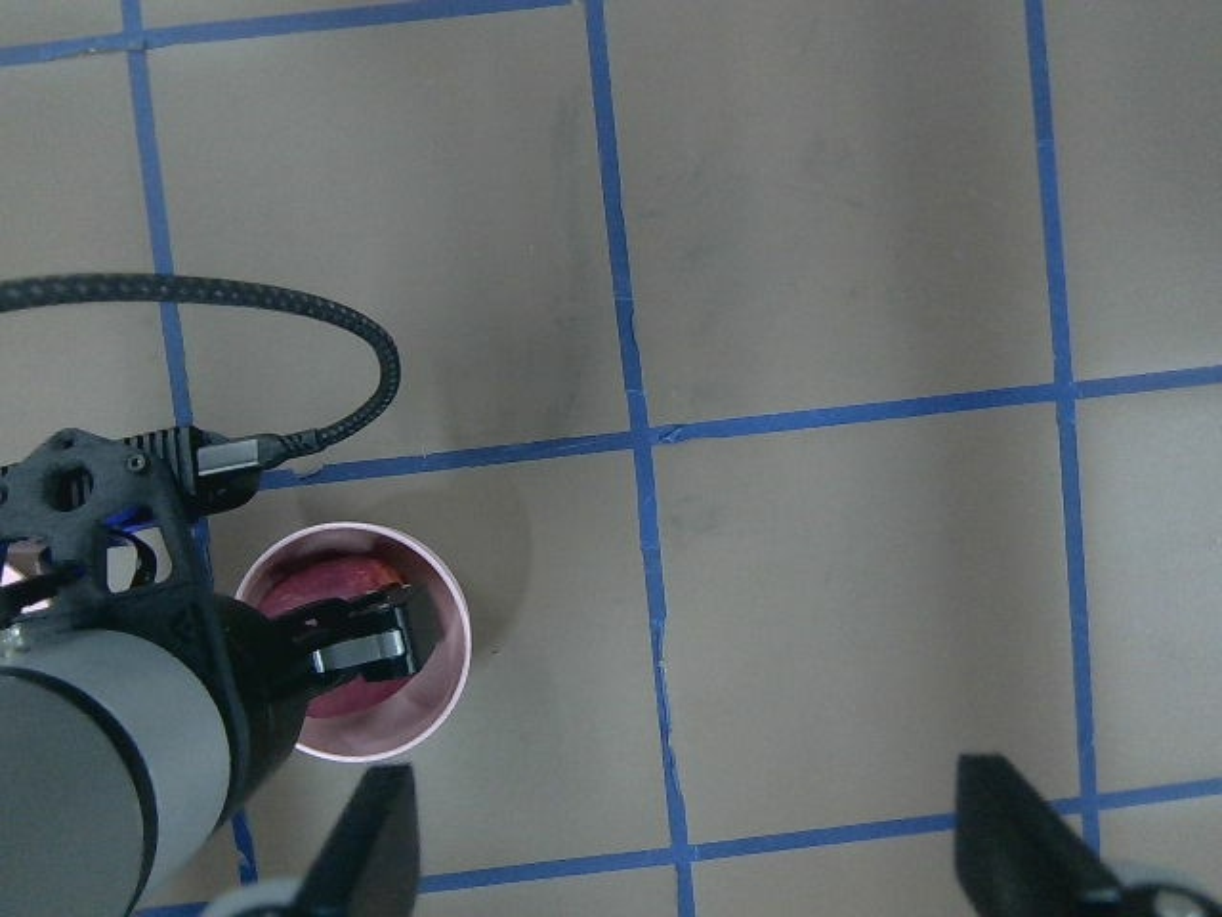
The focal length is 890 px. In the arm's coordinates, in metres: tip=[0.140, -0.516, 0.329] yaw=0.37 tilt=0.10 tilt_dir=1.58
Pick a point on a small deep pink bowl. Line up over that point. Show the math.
Small deep pink bowl: pixel (379, 734)
Going straight down, the gripper lands at: (622, 561)
Error right in the picture ≈ -0.126 m
Error up in the picture ≈ -0.080 m
Picture right, in the arm's axes = (cos(yaw), sin(yaw)) = (cos(0.37), sin(0.37)) = (0.932, 0.362)
Picture up, in the arm's axes = (-sin(yaw), cos(yaw)) = (-0.362, 0.932)
Move = error right × picture right + error up × picture up = -0.126 × (0.932, 0.362) + (-0.080) × (-0.362, 0.932) = (-0.088, -0.120) m
Goal = tip + move = (0.140, -0.516) + (-0.088, -0.120) = (0.052, -0.636) m
Distance to move = √((-0.088)² + (-0.120)²) = 0.149 m
Already lined up (within 0.02 m)? 0.149 ≥ 0.02, so no
